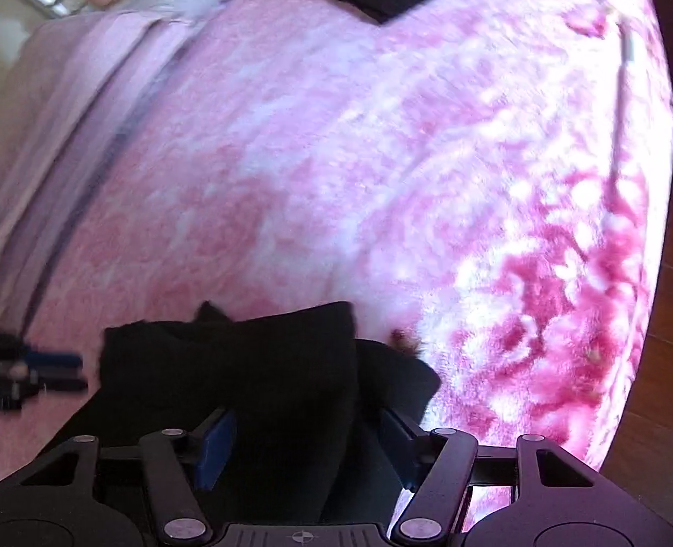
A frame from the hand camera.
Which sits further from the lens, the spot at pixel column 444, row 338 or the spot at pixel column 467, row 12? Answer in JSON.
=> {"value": "spot at pixel column 467, row 12"}
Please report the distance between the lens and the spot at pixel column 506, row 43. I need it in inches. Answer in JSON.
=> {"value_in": 11.9}
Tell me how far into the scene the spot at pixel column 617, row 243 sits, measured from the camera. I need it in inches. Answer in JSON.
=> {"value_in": 7.2}
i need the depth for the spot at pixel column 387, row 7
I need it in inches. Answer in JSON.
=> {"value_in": 16.0}
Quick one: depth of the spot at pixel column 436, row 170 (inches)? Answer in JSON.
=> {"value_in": 11.1}
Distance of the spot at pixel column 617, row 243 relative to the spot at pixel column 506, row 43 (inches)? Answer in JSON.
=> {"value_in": 8.9}
